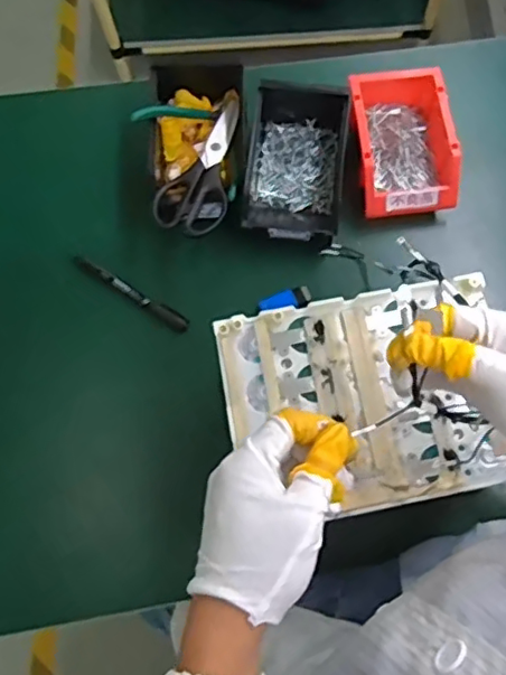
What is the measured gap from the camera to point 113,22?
1.630 metres

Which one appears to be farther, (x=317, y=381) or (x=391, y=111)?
(x=391, y=111)

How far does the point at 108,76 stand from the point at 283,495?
1681 mm

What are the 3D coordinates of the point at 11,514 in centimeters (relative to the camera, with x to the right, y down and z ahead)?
(-25.1, 18.5, 72.1)

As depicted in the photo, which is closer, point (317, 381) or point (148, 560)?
point (317, 381)

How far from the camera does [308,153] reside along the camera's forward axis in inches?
30.33

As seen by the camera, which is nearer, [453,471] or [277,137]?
[453,471]

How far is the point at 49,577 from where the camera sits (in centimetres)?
71.3

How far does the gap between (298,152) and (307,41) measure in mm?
1168

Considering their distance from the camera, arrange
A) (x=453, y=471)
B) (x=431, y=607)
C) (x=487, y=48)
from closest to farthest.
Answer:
1. (x=431, y=607)
2. (x=453, y=471)
3. (x=487, y=48)

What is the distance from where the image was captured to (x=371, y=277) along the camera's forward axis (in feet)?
2.407

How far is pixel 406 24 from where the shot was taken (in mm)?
1719

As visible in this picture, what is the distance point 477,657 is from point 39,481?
53.8cm

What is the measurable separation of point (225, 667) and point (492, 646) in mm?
140

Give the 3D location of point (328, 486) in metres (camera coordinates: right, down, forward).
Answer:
(0.044, 0.085, 0.374)

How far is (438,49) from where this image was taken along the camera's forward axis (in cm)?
82.2

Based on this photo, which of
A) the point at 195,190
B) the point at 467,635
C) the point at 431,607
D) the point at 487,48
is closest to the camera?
the point at 467,635

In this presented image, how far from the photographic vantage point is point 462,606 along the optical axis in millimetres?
373

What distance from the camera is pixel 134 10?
5.485 ft

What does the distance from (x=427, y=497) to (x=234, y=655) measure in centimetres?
21.3

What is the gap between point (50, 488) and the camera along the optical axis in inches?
29.28

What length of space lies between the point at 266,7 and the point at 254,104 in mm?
1175

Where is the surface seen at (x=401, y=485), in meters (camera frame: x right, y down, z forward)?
(0.119, 0.117, 0.512)
